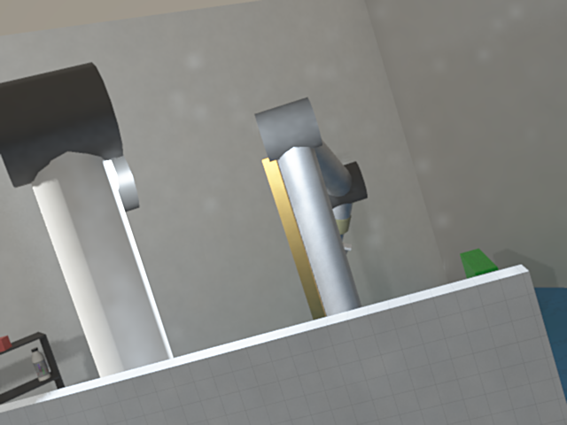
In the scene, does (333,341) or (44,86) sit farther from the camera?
(44,86)

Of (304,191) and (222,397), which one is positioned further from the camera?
(304,191)

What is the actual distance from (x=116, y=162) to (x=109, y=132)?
14.61 inches

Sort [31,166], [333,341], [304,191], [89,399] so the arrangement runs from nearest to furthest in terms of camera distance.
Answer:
[333,341] < [89,399] < [31,166] < [304,191]

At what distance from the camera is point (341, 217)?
141.0cm

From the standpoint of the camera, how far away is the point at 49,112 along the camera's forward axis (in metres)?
0.574

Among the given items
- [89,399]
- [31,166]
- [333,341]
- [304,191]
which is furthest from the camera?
[304,191]

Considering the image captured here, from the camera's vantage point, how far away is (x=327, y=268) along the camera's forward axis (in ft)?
3.648

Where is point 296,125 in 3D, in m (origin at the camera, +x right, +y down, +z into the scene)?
(0.022, -0.150, 1.040)

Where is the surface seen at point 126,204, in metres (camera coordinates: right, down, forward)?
(-0.253, -0.014, 0.972)

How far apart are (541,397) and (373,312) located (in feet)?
0.417

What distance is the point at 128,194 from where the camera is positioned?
3.160 feet

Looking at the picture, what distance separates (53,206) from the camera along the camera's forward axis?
0.600m

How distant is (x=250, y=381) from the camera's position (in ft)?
1.434

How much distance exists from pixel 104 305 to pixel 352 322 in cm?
30.1

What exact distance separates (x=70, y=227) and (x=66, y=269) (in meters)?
0.047

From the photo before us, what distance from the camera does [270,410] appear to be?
0.438 metres

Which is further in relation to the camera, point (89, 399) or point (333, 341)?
point (89, 399)

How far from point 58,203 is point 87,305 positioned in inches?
4.28

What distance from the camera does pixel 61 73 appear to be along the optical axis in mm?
599

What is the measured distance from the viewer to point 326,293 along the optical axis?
1.131 metres

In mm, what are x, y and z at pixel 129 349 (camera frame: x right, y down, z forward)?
(-159, 142, 625)

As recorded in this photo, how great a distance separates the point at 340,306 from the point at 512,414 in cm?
71.6
